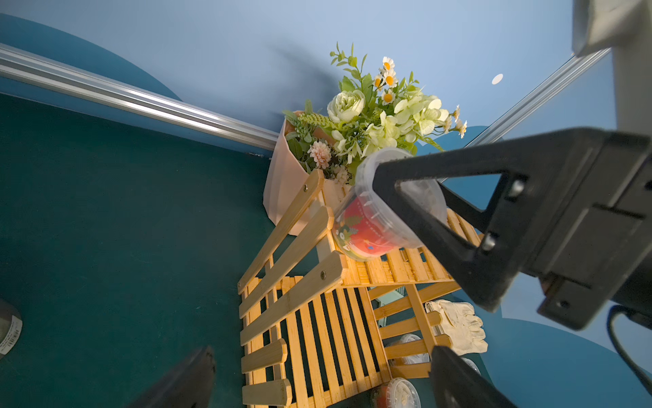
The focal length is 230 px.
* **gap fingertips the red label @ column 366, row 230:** 85 mm.
